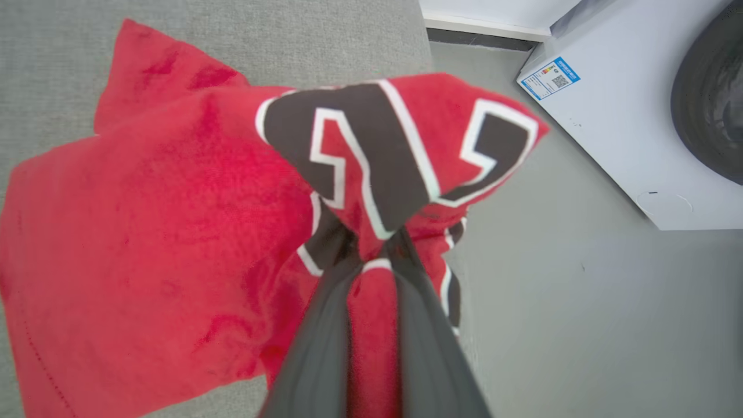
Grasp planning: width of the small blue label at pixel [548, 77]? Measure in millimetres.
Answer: The small blue label at pixel [548, 77]: about 77 millimetres.
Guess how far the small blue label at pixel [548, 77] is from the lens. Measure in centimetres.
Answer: It's 71.7 centimetres away.
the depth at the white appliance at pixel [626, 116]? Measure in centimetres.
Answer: That's 68.3 centimetres.
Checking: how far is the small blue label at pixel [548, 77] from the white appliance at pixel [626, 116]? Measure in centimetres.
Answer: My estimate is 21.5 centimetres.
